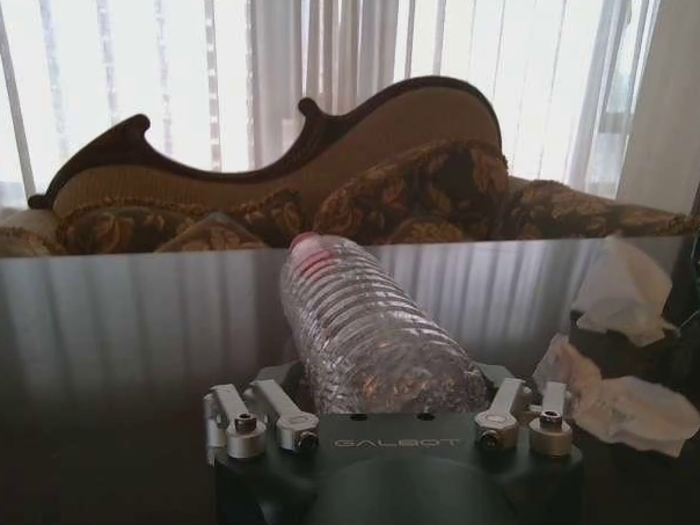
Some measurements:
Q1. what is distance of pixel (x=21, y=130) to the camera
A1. 1.9 meters

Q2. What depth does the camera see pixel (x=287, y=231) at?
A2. 1.5 meters

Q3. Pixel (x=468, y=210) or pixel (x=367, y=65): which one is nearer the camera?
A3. pixel (x=468, y=210)

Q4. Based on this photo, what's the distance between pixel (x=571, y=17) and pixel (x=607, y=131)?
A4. 0.7 meters

